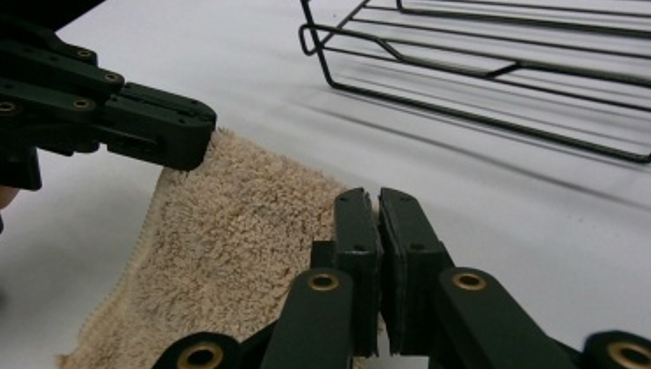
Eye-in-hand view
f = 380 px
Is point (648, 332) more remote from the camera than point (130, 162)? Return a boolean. False
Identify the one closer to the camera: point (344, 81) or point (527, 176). Point (527, 176).
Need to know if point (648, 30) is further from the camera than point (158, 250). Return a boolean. True
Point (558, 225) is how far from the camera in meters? 0.171 m.
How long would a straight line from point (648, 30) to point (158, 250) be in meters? 0.308 m.
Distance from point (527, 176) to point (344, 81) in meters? 0.147 m.
